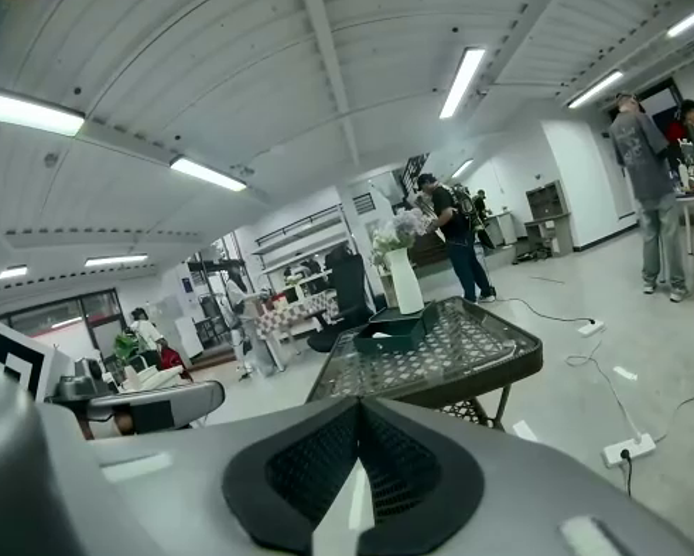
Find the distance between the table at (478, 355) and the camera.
446 mm
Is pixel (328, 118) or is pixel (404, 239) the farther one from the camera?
pixel (328, 118)
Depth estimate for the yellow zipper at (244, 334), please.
I can't tell, because I don't see any yellow zipper.
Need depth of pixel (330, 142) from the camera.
3028 mm
